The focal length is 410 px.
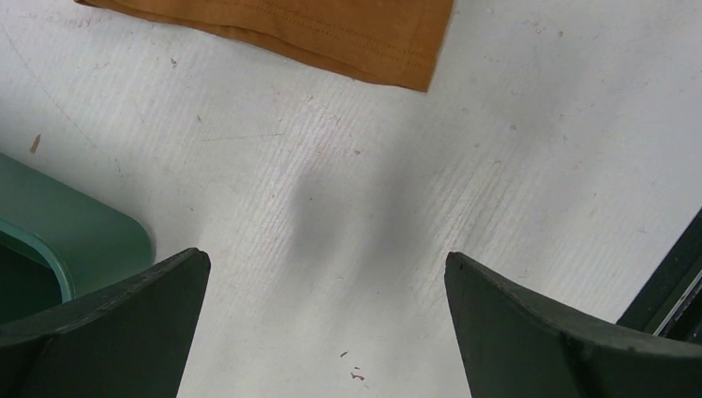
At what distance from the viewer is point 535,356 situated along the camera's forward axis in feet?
0.265

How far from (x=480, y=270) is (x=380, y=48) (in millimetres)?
141

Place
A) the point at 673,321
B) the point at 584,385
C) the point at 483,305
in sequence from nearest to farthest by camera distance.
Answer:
the point at 584,385
the point at 483,305
the point at 673,321

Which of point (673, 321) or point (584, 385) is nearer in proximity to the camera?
point (584, 385)

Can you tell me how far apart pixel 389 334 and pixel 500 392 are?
143mm

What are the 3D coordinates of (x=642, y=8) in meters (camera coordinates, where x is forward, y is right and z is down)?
(0.209, 0.146, -0.095)

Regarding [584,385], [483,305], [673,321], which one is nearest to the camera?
[584,385]

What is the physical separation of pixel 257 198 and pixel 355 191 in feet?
0.186

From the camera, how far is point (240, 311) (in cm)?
24.1

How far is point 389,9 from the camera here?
0.214m

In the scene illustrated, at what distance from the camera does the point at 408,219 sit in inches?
9.00

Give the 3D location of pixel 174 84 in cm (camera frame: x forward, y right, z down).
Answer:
(22.8, -10.0, -6.5)

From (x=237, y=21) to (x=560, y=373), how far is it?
214 millimetres

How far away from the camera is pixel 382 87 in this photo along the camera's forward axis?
8.72 inches

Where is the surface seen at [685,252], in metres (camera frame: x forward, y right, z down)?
(0.222, 0.181, 0.029)

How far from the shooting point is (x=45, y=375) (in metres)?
0.066

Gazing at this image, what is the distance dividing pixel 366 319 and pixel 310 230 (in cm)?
6.2

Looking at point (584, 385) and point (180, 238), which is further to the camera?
point (180, 238)

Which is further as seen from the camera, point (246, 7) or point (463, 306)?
point (246, 7)

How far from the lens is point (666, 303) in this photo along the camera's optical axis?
226 mm

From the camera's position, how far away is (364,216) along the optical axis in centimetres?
23.0

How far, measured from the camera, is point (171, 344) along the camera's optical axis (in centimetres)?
11.7

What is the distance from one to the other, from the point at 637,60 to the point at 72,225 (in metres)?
0.290
